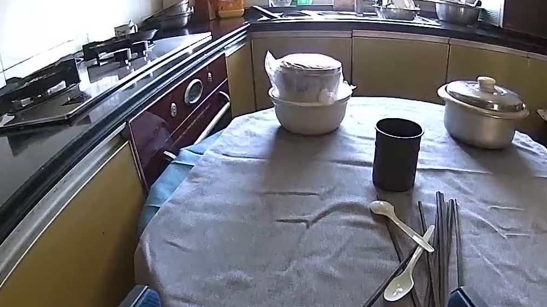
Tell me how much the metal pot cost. Can't tell from the photo.
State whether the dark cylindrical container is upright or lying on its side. It is standing upright.
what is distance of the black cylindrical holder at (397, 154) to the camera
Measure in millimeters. ~510 mm.
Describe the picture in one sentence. A kitchen with a cloth-covered table holding a lidded pot, a white bowl, a dark cylindrical container, pale spoons and dark sticks, with a stove and counters around it.
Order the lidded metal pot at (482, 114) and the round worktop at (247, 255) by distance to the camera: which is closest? The round worktop.
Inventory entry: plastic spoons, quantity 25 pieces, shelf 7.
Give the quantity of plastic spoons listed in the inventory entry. 25 pieces
